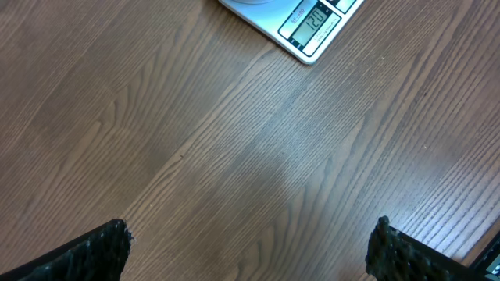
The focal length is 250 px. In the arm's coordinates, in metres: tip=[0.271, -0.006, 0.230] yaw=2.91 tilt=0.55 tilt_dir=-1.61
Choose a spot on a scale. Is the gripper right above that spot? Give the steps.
Scale: at (302, 23)
Where the gripper would land: (271, 182)
Error right in the image ≈ 0.042 m
Error up in the image ≈ 0.207 m
Image right, in the arm's axes = (cos(yaw), sin(yaw)) = (cos(2.91), sin(2.91)) = (-0.973, 0.230)
Image up, in the arm's axes = (-sin(yaw), cos(yaw)) = (-0.230, -0.973)
Move = error right * image right + error up * image up = 0.042 * (-0.973, 0.230) + 0.207 * (-0.230, -0.973) = (-0.088, -0.192) m
Goal = tip + move = (0.271, -0.006) + (-0.088, -0.192) = (0.183, -0.198) m
Length of the move = sqrt((-0.088)^2 + (-0.192)^2) = 0.211 m
Lined up (within 0.02 m)? 0.211 >= 0.02, so no
